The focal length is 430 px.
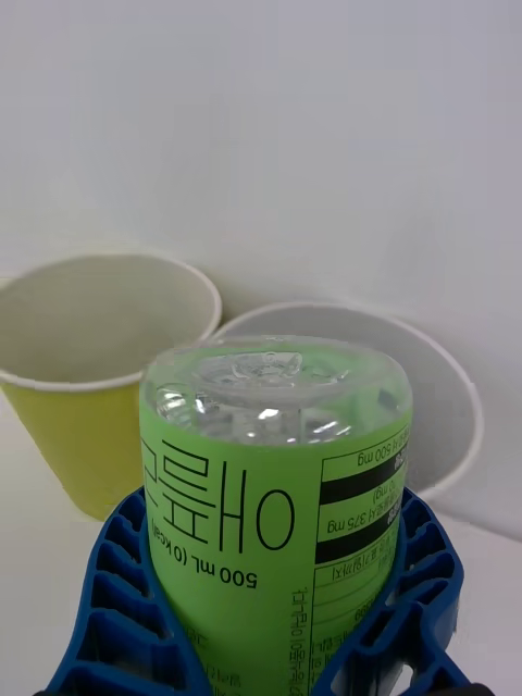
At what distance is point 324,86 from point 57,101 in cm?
24.9

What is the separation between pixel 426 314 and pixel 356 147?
0.150m

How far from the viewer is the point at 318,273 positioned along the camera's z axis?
38.6 centimetres

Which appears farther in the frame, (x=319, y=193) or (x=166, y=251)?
(x=166, y=251)

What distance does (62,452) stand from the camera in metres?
0.369

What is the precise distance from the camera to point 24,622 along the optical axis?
1.263ft

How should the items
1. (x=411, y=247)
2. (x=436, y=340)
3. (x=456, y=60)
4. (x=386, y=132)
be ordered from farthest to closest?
(x=436, y=340) > (x=411, y=247) > (x=386, y=132) > (x=456, y=60)

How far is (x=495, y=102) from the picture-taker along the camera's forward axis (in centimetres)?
26.6

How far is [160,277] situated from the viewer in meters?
0.453

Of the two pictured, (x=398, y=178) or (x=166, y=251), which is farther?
(x=166, y=251)

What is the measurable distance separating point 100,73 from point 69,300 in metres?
0.216

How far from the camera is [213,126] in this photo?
0.345 meters

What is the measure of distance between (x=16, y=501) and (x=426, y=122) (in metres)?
0.541

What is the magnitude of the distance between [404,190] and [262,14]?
0.155m

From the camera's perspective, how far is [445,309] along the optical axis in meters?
0.358

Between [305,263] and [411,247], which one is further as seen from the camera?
[305,263]

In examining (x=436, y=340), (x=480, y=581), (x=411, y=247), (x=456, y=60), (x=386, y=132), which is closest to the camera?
(x=456, y=60)

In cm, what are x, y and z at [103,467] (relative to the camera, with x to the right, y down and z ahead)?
(-13.5, 10.3, 37.7)

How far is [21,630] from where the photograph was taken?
1.248 feet

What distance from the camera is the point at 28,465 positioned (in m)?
0.516

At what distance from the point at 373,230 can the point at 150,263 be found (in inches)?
9.14

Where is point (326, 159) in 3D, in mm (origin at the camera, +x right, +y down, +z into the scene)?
(54, -147, 326)

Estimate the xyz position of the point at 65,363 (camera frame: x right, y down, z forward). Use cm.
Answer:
(-20.8, 1.4, 46.6)
